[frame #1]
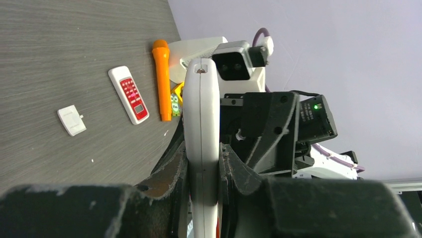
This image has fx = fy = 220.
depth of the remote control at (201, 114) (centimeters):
9.8
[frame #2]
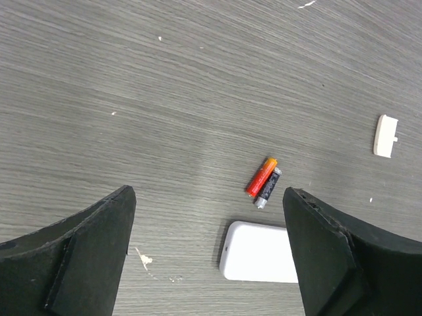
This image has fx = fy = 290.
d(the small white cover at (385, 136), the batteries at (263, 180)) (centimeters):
18.5
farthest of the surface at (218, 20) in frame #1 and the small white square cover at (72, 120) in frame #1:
surface at (218, 20) in frame #1
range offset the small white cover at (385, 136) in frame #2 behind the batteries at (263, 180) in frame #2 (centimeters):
6.8
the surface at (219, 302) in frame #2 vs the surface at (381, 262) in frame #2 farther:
surface at (219, 302) in frame #2
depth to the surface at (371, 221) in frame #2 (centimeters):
35.1
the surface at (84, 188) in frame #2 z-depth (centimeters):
22.5
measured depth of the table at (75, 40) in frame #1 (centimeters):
41.0
